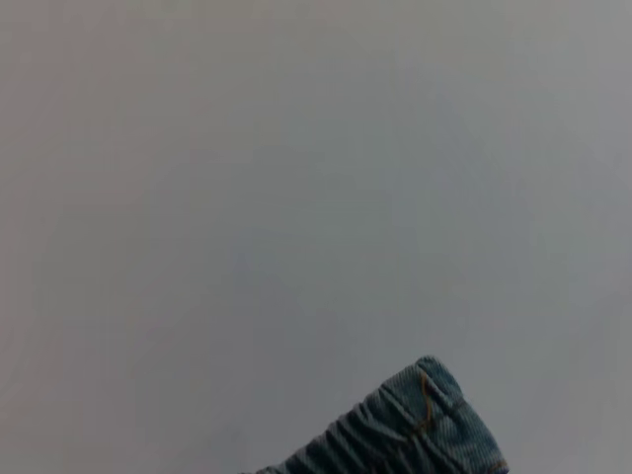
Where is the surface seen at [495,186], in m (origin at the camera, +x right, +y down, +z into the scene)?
(0.113, -0.032, 0.367)

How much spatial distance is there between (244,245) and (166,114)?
0.08 meters

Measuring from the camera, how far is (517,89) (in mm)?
351

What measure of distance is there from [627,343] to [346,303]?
0.21 meters

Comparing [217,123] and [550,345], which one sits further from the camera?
[550,345]

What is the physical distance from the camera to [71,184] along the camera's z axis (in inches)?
12.56

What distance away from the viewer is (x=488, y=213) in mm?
372

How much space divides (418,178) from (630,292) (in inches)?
6.99

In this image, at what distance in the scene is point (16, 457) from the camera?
358mm

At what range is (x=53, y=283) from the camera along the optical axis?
1.092 ft

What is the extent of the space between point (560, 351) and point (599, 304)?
0.133 ft

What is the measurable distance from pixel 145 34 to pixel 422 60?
0.15 meters

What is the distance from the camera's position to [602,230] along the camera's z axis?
0.39m

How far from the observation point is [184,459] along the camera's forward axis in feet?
1.24

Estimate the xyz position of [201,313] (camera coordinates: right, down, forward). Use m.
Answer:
(-0.063, 0.044, 0.353)

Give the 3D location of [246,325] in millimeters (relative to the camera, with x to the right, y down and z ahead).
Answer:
(-38, 52, 361)

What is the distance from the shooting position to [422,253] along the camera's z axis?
1.217 ft

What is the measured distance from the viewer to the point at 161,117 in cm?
31.9

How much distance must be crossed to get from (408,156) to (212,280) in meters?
0.14
